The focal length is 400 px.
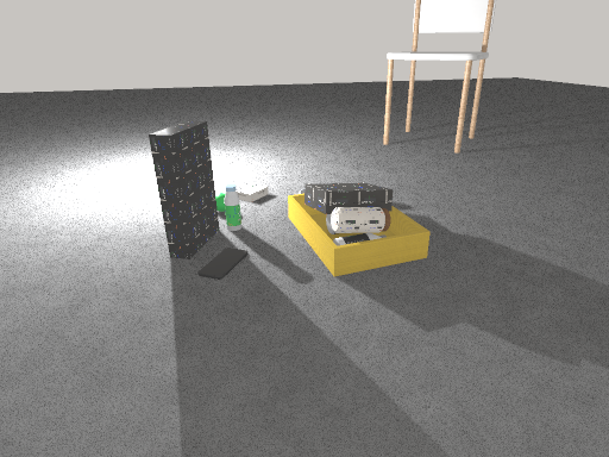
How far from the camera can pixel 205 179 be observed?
3.602 ft

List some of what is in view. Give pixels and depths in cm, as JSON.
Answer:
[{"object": "box", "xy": [346, 196], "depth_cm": 105.7}, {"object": "jar", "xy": [359, 219], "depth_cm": 99.8}, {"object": "bottle", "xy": [232, 208], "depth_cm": 117.9}]

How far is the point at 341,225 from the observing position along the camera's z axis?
0.98 metres

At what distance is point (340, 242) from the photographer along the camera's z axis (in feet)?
3.29

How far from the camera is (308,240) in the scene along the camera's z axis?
111.8 centimetres

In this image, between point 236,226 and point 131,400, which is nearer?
point 131,400

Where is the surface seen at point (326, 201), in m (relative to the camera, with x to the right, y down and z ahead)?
(0.057, -0.069, 1.041)

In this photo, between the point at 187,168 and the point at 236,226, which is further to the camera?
the point at 236,226

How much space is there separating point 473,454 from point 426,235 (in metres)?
0.55

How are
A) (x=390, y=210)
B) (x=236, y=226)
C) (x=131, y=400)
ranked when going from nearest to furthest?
(x=131, y=400), (x=390, y=210), (x=236, y=226)

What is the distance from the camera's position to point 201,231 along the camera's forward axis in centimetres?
110.4

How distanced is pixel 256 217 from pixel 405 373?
2.472 feet

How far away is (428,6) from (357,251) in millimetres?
1837

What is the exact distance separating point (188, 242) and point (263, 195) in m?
0.48

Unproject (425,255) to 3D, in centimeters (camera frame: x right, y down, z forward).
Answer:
(31.1, 6.9, 102.9)

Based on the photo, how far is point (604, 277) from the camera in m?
0.93

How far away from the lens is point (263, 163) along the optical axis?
186.9 centimetres

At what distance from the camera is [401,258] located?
3.306 ft
